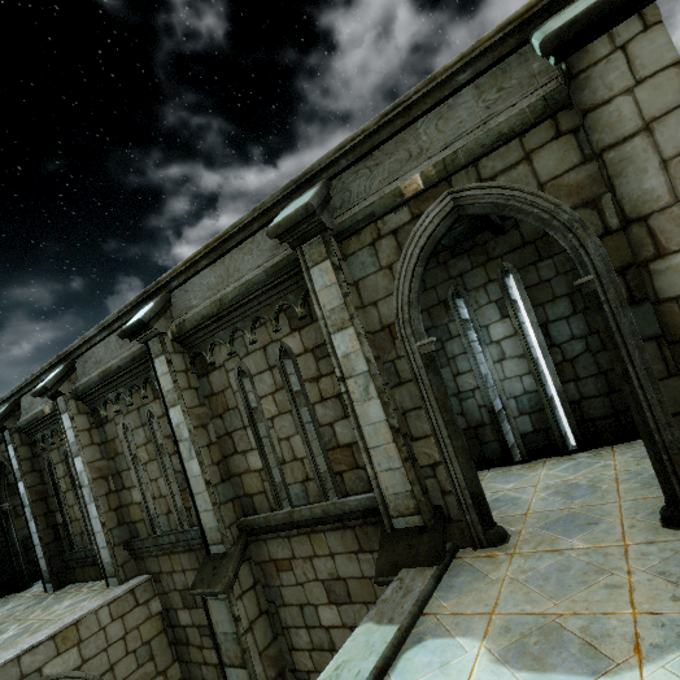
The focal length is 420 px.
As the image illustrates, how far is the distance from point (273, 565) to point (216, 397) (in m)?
2.99

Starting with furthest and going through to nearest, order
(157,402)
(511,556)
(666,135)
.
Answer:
1. (157,402)
2. (511,556)
3. (666,135)

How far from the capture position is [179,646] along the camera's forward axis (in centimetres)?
824

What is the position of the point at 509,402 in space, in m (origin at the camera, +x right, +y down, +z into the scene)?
(3.16, 1.19, 7.58)

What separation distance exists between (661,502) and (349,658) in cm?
365

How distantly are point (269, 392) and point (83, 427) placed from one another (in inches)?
209

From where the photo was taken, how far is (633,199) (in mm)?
3554

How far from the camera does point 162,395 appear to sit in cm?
739

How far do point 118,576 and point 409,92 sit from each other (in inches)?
401

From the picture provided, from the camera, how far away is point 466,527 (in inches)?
185

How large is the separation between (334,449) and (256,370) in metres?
1.83

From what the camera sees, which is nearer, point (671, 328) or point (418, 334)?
point (671, 328)

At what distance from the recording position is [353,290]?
17.7 ft

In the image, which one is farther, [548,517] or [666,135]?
[548,517]

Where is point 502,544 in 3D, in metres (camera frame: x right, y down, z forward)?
(1.87, 2.36, 4.56)

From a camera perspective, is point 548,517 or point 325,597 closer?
point 548,517

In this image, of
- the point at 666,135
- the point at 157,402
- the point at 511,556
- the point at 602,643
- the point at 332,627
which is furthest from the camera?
the point at 157,402

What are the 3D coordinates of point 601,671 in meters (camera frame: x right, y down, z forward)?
(1.66, 2.11, 2.44)

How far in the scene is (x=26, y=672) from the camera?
6555 mm

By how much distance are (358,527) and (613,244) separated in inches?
184

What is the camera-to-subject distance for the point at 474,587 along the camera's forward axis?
390cm

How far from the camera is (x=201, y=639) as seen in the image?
7.83m

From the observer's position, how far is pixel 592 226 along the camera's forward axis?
4034mm
